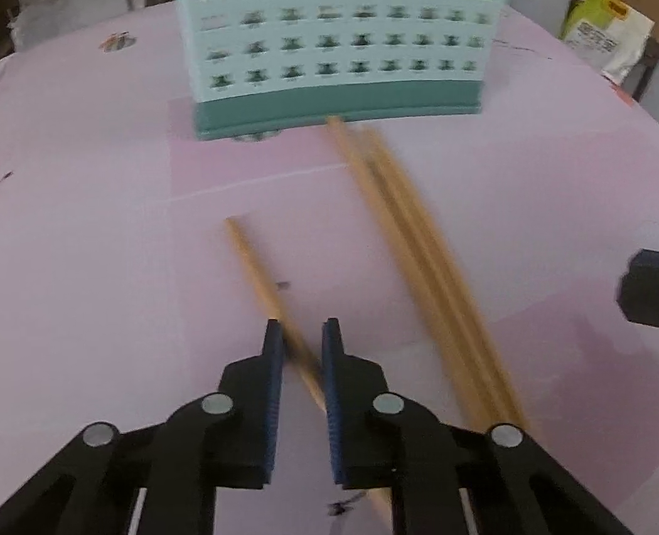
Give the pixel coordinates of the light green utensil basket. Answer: (333,8)
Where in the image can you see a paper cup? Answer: No paper cup in this image
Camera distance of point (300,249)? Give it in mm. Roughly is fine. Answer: ~156mm
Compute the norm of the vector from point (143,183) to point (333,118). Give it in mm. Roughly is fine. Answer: ~109mm
